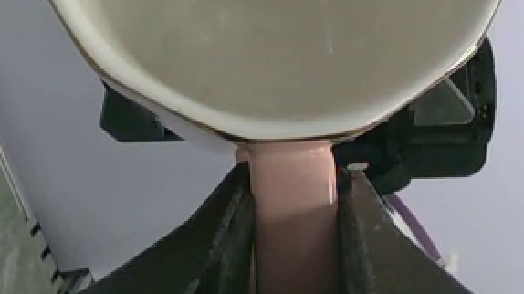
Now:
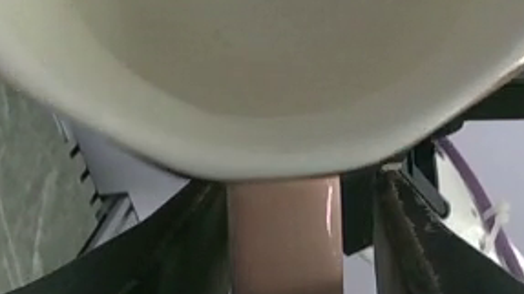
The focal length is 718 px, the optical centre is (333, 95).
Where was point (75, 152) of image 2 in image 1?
[36, 231]
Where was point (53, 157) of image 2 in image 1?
[14, 237]
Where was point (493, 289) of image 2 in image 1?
on the gripper
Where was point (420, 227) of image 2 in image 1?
on the gripper
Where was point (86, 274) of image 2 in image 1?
on the gripper
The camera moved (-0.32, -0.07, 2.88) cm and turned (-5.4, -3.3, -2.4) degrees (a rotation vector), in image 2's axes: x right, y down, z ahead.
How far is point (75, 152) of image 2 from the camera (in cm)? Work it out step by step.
Match in image 1: (36, 231)
Lens distortion: small
Without the rotation = (36, 231) rotated by (5.4, 3.3, 2.4) degrees = (83, 149)
Disparity in x = 83 - 75 = 8 px, too small to triangulate
Estimated depth ≈ 73.4 cm
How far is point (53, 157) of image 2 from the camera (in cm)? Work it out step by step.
Match in image 1: (14, 237)
Lens distortion: small
Without the rotation = (14, 237) rotated by (5.4, 3.3, 2.4) degrees = (62, 153)
Disparity in x = 62 - 53 = 9 px, too small to triangulate
Estimated depth ≈ 68.4 cm
